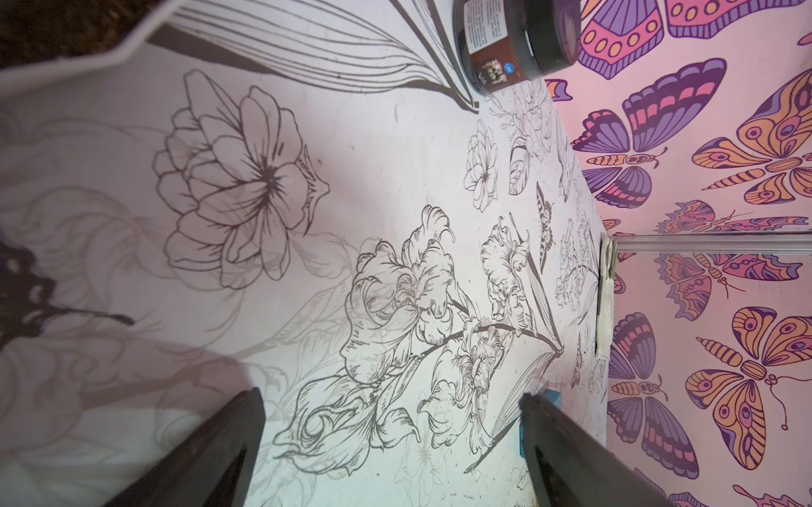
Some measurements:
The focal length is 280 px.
1. What's the offset between my fingertips and the black jar at x=522, y=36, per axis of my own frame, in metres?
right by 0.073 / up by 0.117 / forward by 0.137
